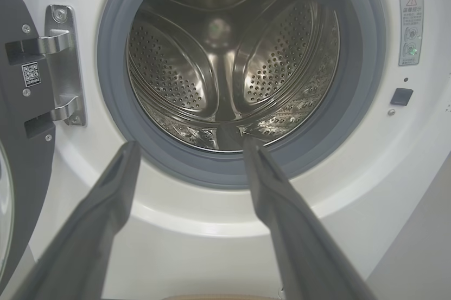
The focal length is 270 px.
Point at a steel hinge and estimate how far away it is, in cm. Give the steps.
Pixel: (55, 44)
Edge pixels: (46, 9), (59, 119)
Apparent span = sqrt((59 - 46)^2 + (119 - 9)^2) = 111 px
Actual span ≈ 11.5 cm
Distance from the camera = focal length * actual span / apparent span = 270 * 11.5 / 111 = 28.0 cm
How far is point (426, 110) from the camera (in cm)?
32.2
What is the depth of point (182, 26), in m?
0.617
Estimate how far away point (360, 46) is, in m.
0.297
